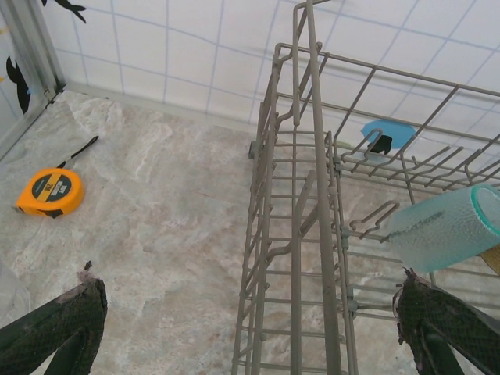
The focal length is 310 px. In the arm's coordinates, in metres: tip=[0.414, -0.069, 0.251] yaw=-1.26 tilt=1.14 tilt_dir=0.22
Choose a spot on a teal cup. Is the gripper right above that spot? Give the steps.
Teal cup: pixel (445, 226)
Spot straight below the gripper: below the image
Error right in the image ≈ 0.216 m
Error up in the image ≈ 0.117 m
Image right, in the arm's axes = (cos(yaw), sin(yaw)) = (cos(-1.26), sin(-1.26)) = (0.306, -0.952)
Image up, in the arm's axes = (-sin(yaw), cos(yaw)) = (0.952, 0.306)
Move = error right × image right + error up × image up = 0.216 × (0.306, -0.952) + 0.117 × (0.952, 0.306) = (0.177, -0.170) m
Target = tip + move = (0.414, -0.069) + (0.177, -0.170) = (0.591, -0.239) m
Distance to move = √(0.177² + (-0.170)²) = 0.245 m
Lined up (within 0.02 m)? 0.245 ≥ 0.02, so no
